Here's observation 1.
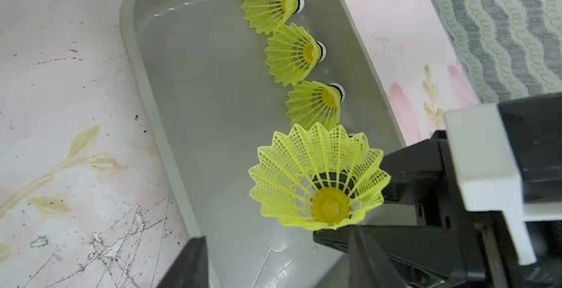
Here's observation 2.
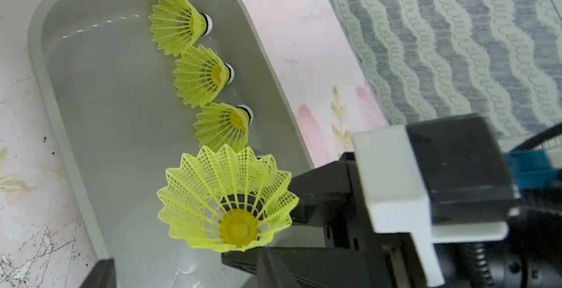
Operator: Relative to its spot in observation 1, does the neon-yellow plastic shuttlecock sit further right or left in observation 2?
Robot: Left.
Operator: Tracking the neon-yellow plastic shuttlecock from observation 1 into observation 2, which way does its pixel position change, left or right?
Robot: Left.
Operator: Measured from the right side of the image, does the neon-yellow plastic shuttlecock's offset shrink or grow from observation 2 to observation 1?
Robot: Shrink.
